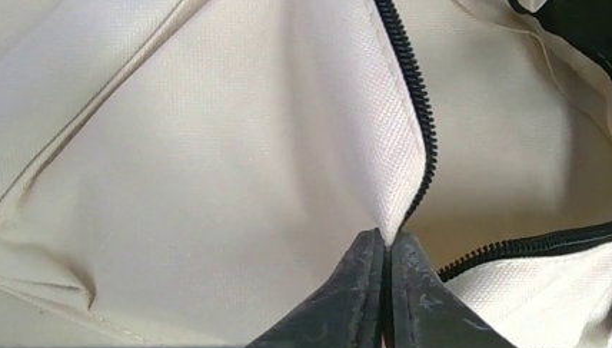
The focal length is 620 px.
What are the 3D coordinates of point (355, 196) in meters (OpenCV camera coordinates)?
(0.012, 0.005, 0.148)

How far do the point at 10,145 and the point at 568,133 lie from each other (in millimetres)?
195

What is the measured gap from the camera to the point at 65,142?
21.2 centimetres

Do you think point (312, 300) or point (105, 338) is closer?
point (312, 300)

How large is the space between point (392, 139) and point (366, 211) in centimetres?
1.8

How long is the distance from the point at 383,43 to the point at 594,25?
0.297ft

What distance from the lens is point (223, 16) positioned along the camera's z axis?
0.191 m

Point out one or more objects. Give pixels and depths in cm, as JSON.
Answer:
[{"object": "dark zipper", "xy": [411, 68], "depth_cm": 14.9}]

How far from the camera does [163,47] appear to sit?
0.652ft

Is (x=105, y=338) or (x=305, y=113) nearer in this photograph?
(x=305, y=113)

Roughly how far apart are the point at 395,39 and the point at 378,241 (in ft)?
0.171

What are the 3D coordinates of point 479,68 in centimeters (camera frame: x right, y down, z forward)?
(6.5, -4.0, 22.4)

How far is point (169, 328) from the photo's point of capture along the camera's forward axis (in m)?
0.219

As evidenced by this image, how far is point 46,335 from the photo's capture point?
23.5 cm

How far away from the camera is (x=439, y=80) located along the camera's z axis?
22.3 centimetres

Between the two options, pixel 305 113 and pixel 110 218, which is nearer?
pixel 305 113

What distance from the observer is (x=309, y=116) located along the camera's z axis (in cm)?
17.2

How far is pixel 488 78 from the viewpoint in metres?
0.224
